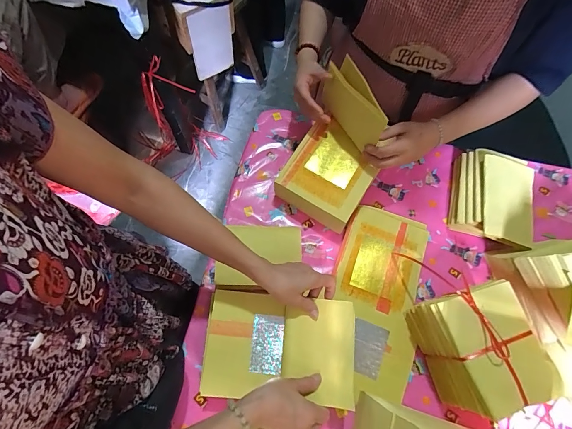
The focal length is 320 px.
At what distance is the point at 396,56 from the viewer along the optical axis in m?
0.597

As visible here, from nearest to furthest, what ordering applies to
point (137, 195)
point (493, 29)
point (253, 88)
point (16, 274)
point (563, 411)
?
point (16, 274) → point (137, 195) → point (493, 29) → point (563, 411) → point (253, 88)

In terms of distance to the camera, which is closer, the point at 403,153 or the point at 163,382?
the point at 163,382

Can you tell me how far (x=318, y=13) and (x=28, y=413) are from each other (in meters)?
0.757

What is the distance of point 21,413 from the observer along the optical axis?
0.733 feet

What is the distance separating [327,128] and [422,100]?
184 mm

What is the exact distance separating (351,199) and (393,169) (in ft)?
0.552

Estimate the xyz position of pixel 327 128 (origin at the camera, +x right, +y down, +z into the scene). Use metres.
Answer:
(0.084, -0.177, 0.670)

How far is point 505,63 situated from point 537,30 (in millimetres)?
66

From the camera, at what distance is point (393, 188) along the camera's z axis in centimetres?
70.6

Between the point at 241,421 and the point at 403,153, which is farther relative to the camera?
the point at 403,153

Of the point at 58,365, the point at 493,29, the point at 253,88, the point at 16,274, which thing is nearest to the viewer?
the point at 16,274

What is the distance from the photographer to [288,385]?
1.497 feet

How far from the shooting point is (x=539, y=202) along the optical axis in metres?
0.714

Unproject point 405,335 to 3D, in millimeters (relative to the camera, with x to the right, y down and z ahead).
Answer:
(217, 219, 604)

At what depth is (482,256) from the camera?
66.7 centimetres

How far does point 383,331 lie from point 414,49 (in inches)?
19.78

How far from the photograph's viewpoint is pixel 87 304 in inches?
11.32

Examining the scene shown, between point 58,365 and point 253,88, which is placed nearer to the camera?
point 58,365

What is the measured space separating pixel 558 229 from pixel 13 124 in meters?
0.894

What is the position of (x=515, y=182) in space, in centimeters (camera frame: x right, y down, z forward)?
(43.1, -6.0, 63.1)

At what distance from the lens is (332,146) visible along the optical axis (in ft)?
2.147

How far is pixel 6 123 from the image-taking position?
0.230 metres
